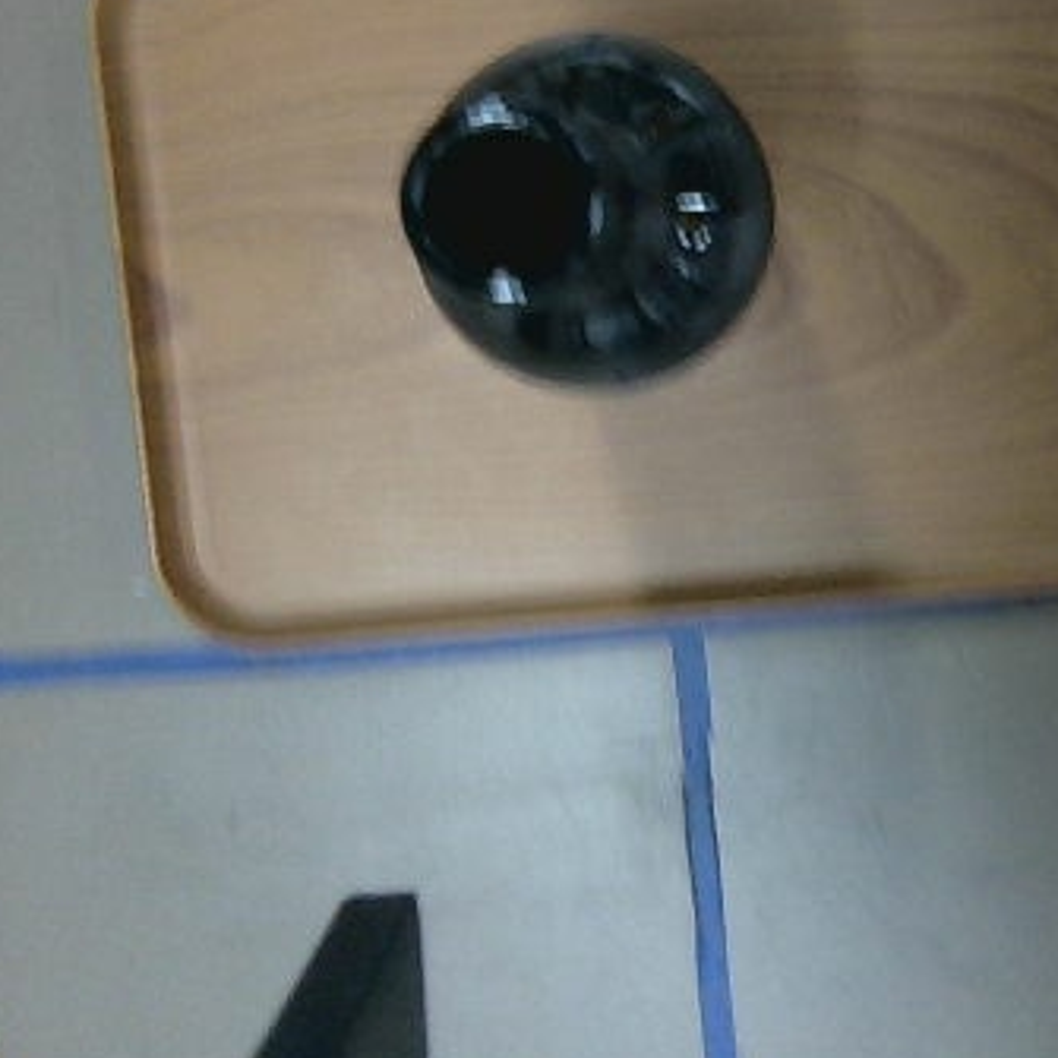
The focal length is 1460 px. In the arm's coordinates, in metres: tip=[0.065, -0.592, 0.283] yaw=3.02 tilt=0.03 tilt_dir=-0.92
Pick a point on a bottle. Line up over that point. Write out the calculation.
Bottle: pixel (589, 203)
Where the gripper would land: (807, 508)
Gap right in the image ≈ -0.045 m
Gap up in the image ≈ 0.086 m
Image right, in the arm's axes = (cos(yaw), sin(yaw)) = (cos(3.02), sin(3.02)) = (-0.993, 0.121)
Image up, in the arm's axes = (-sin(yaw), cos(yaw)) = (-0.121, -0.993)
Move = gap right × image right + gap up × image up = -0.045 × (-0.993, 0.121) + 0.086 × (-0.121, -0.993) = (0.034, -0.091) m
Target = tip + move = (0.065, -0.592) + (0.034, -0.091) = (0.099, -0.683) m
Length of the move = √(0.034² + (-0.091)²) = 0.097 m
Lined up before moving (within 0.02 m)? 0.097 ≥ 0.02, so no
